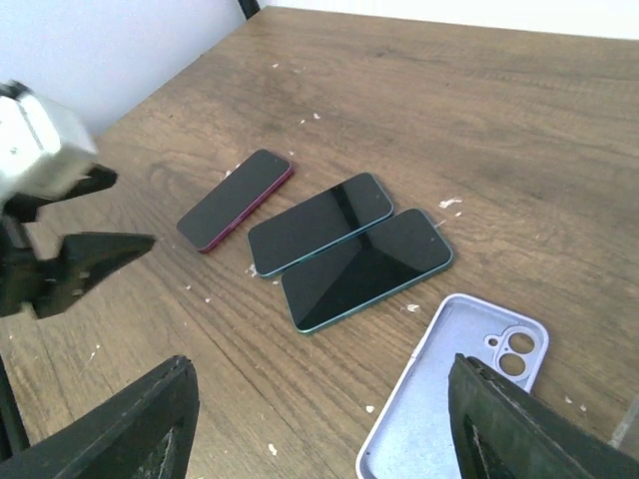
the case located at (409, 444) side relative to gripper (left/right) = right
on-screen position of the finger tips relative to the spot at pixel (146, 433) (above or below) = above
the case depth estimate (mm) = 257
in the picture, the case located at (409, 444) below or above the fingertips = below
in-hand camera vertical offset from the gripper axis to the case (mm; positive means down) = 161
